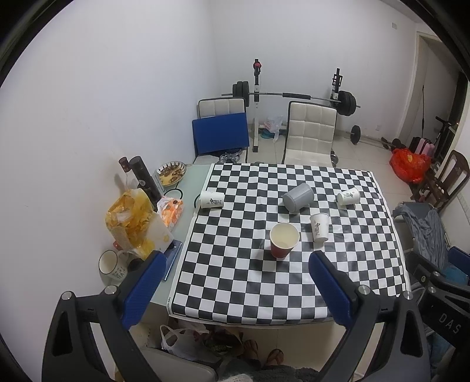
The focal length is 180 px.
In the image, the dark bottle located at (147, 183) is, relative to the grey cup located at (299, 197), on the left.
compared to the dark bottle, the red cup located at (284, 236) is more to the right in this shot.
